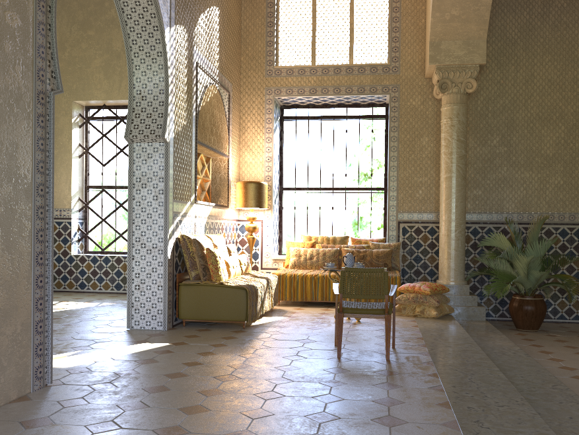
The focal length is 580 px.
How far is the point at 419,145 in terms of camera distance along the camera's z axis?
45.8 feet

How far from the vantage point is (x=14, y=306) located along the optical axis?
18.5 feet

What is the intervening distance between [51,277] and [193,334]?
138 inches

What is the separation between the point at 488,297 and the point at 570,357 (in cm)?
402

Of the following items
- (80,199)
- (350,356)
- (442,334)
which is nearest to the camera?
(350,356)

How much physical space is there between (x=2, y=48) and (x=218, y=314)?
5606 millimetres

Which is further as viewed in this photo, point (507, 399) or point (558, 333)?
point (558, 333)

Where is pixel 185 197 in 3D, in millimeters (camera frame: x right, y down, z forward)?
(-1880, -348, 10579)

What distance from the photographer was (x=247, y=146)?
14623 mm

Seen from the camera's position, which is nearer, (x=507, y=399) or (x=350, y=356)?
(x=507, y=399)

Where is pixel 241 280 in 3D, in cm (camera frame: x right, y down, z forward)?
(-88, 115, 1064)

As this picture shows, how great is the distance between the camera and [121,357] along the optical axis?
24.9ft

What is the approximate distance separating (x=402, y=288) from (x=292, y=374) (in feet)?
18.3

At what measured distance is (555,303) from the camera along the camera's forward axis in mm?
13412

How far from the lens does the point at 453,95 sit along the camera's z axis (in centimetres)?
1299

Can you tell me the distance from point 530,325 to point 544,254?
1.60 m

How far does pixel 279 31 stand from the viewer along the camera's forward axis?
14.8m

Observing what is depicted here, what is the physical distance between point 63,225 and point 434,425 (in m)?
12.6

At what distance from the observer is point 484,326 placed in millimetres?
11658

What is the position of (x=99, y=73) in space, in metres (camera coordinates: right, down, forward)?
(-4.90, -3.71, 15.26)

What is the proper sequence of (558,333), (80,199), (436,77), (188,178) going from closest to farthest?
(188,178) → (558,333) → (436,77) → (80,199)

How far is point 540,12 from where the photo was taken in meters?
13.6

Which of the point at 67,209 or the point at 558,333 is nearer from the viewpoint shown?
the point at 558,333
